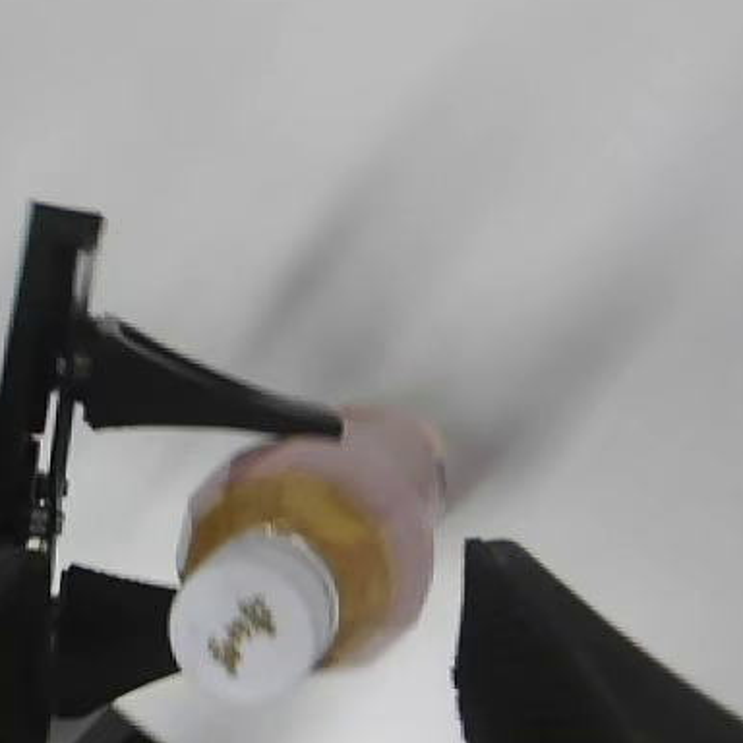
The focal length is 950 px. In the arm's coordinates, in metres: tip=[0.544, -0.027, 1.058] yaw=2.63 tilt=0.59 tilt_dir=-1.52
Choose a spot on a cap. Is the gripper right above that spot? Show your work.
Cap: pixel (252, 614)
Spot straight below the gripper: (407, 547)
Gap right in the picture ≈ -0.021 m
Gap up in the picture ≈ -0.010 m
Picture right, in the arm's axes = (cos(yaw), sin(yaw)) = (cos(2.63), sin(2.63)) = (-0.872, 0.490)
Picture up, in the arm's axes = (-sin(yaw), cos(yaw)) = (-0.490, -0.872)
Move = gap right · picture right + gap up · picture up = -0.021 · (-0.872, 0.490) + (-0.010) · (-0.490, -0.872) = (0.023, -0.002) m
Goal = tip + move = (0.544, -0.027) + (0.023, -0.002) = (0.567, -0.029) m
Distance to move = √(0.023² + (-0.002)²) = 0.023 m
Lined up (within 0.02 m)? 0.023 ≥ 0.02, so no
